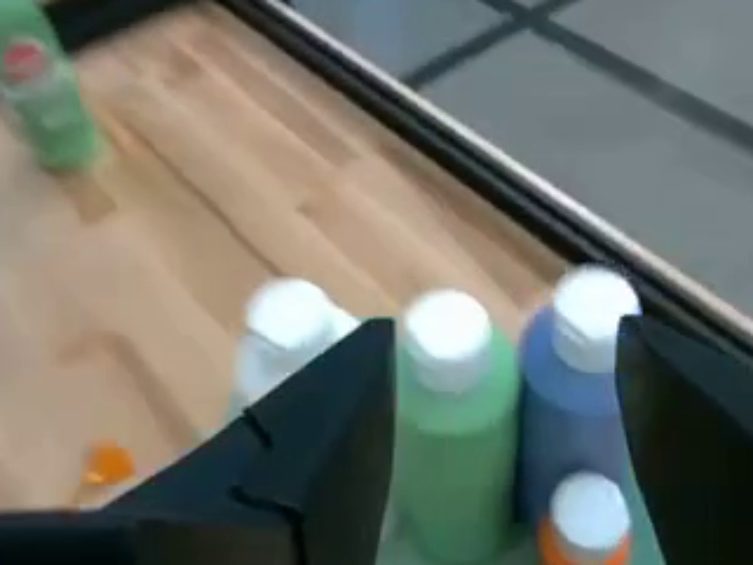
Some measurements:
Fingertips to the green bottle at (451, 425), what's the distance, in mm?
153 millimeters
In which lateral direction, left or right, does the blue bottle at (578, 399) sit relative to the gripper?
right
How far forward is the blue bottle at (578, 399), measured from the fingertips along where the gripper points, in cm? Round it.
13 centimeters
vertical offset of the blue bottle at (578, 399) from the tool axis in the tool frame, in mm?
88 millimeters down
